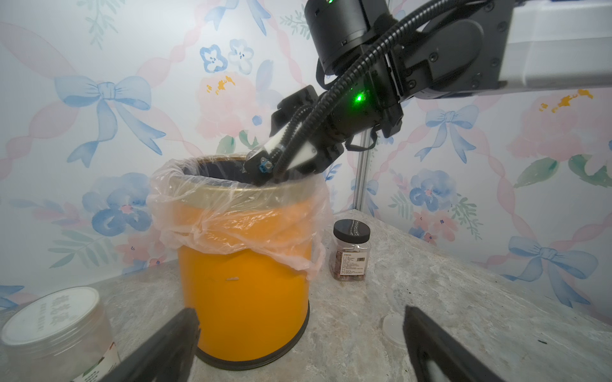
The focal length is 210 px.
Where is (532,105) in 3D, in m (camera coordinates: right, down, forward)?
(0.555, -0.201, 0.514)

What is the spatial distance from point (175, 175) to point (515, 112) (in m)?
0.77

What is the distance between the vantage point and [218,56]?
525 millimetres

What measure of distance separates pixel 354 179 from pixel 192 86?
0.67 meters

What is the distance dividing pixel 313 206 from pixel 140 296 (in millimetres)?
411

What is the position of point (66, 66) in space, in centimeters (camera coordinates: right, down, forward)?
(-42.9, -21.9, 38.8)

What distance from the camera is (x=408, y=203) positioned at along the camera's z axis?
791 millimetres

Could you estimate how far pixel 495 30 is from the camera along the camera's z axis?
15.5 cm

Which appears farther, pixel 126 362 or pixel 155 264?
pixel 155 264

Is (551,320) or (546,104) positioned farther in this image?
(546,104)

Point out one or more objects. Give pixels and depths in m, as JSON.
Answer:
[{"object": "black lid", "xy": [352, 230], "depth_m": 0.491}]

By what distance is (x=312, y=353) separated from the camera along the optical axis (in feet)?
1.14

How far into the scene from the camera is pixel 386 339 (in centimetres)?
37.6

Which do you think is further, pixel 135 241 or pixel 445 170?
pixel 445 170

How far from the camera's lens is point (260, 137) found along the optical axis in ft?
2.10

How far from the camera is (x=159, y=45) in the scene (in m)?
0.46

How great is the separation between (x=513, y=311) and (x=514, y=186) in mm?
296

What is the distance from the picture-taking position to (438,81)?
17.8 cm
